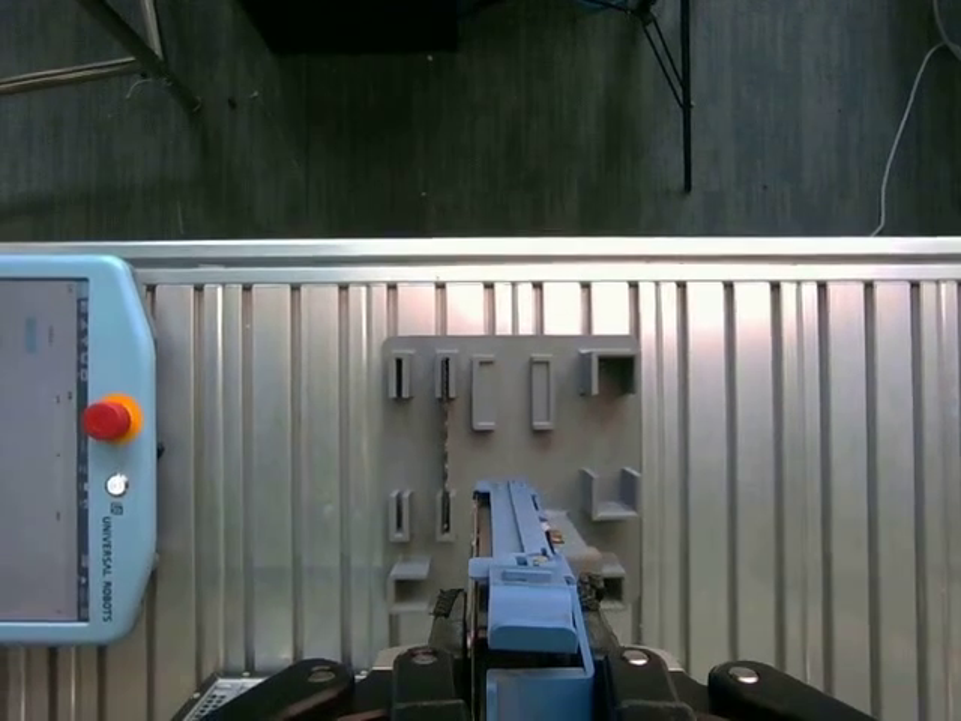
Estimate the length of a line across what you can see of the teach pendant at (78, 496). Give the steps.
Real size ≈ 29.0 cm
Opposite edges: (78, 256), (78, 643)
Size in pixels = 643 − 256 = 387 px
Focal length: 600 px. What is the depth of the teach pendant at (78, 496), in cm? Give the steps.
Depth = focal length × real size ÷ size in pixels = 600 × 29.0 ÷ 387 = 45.0 cm
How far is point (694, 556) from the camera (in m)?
0.49
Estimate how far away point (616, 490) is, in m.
0.47
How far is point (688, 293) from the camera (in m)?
0.49
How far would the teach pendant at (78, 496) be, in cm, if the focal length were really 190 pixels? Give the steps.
Depth = focal length × real size ÷ size in pixels = 190 × 29.0 ÷ 387 = 14.2 cm
